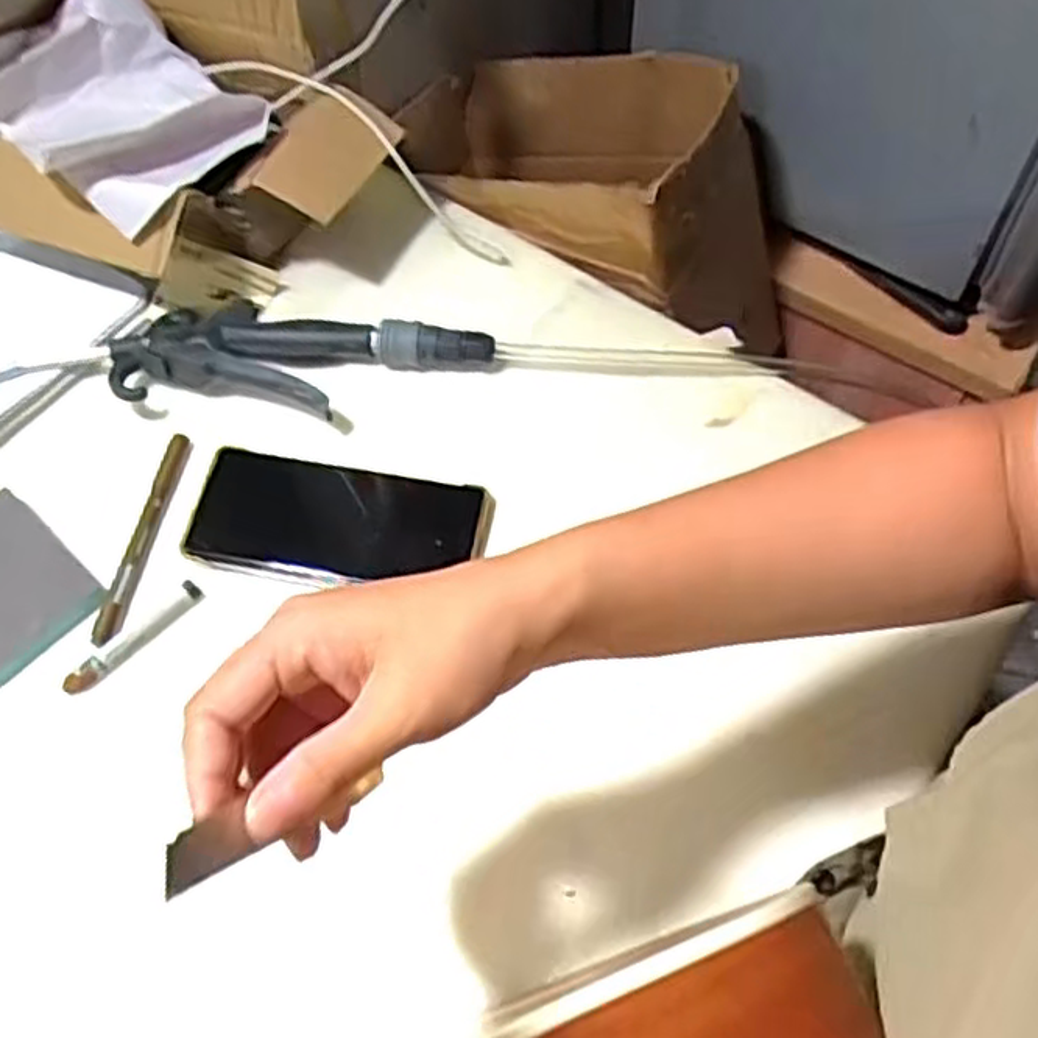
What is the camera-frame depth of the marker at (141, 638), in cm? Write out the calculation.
Edge pixels: (65, 693), (198, 587)
Actual size across the line of sight ~ 9.2 cm
Size in the image = sqrt((198 - 65)**2 + (693 - 587)**2) = 170 px
Focal length ~ 990 px
Depth = focal length * actual size / size in the image = 990 * 9.2 / 170 = 53.6 cm
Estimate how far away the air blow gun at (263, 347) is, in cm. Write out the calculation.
Edge pixels: (109, 347), (492, 366)
Actual size across the line of sight ~ 23.7 cm
Size in the image = sqrt((492 - 109)**2 + (366 - 347)**2) = 383 px
Depth = focal length * actual size / size in the image = 990 * 23.7 / 383 = 61.3 cm
